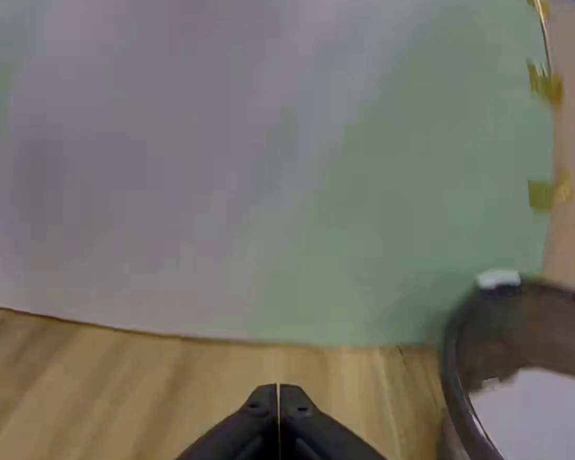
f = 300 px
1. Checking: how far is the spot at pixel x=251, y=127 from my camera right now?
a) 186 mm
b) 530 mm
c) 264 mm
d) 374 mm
d
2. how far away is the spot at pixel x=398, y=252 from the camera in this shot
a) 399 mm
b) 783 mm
a
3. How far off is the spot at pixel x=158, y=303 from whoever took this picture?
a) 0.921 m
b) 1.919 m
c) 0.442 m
c
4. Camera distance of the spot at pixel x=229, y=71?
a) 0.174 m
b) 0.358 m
b
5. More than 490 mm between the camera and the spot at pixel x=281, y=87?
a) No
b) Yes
a
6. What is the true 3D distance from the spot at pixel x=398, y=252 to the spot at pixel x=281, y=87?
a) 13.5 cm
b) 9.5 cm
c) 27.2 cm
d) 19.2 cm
c
